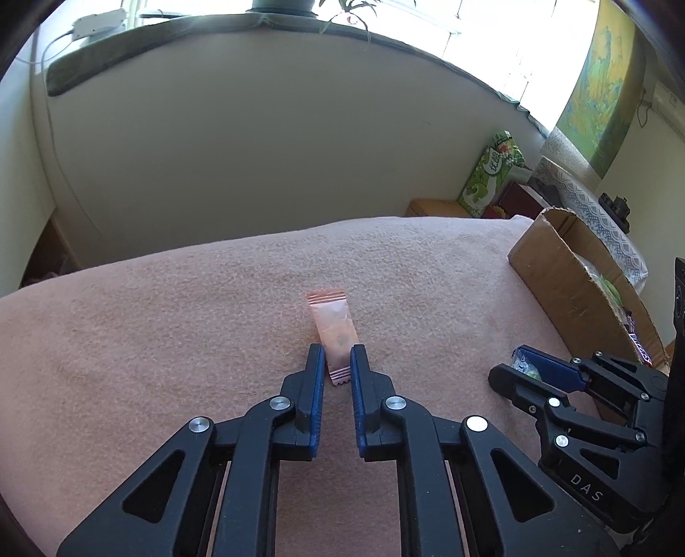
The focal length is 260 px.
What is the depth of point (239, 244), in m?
0.160
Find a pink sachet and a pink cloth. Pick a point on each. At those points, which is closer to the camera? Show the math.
Pink sachet: at (338, 337), depth ≈ 12.6 cm
Pink cloth: at (129, 335), depth ≈ 10.4 cm
Depths: 10.4 < 12.6
Answer: pink cloth
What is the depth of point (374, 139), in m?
0.541
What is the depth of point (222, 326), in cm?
12.4
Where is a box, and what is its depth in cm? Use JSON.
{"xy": [486, 181], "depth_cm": 71.2}
